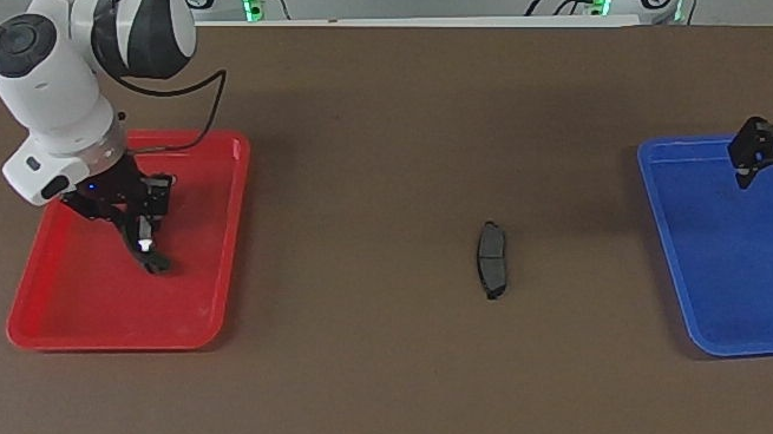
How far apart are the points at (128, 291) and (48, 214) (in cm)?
16.7
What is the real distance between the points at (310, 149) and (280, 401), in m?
0.376
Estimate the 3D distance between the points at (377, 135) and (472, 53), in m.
0.230
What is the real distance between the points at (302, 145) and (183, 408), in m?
0.407
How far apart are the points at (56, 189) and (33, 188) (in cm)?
2.2
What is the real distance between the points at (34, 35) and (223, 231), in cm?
37.7
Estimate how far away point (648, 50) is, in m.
1.213
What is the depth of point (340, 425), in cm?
85.5
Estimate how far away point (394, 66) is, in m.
1.185
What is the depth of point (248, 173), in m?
1.035
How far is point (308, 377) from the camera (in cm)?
88.7
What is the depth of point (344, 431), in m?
0.852
